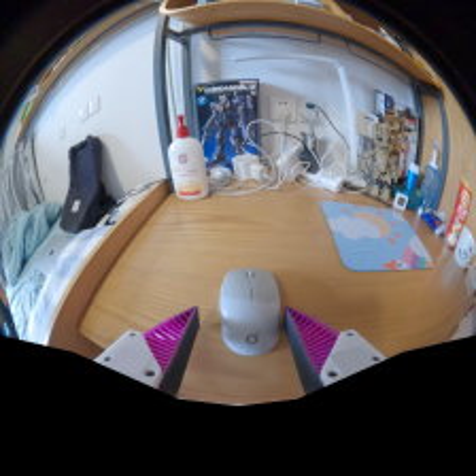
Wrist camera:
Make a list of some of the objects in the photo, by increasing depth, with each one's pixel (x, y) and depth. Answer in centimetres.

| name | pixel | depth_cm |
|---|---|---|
| blue mouse pad | [368, 239] | 28.8 |
| white pump bottle | [188, 166] | 37.5 |
| white power adapter | [287, 162] | 43.5 |
| robot model kit box | [224, 109] | 44.0 |
| white power strip | [319, 179] | 44.0 |
| white wall socket | [311, 113] | 45.7 |
| white power adapter | [258, 171] | 46.2 |
| white wall socket | [281, 109] | 47.3 |
| white power adapter | [241, 164] | 48.0 |

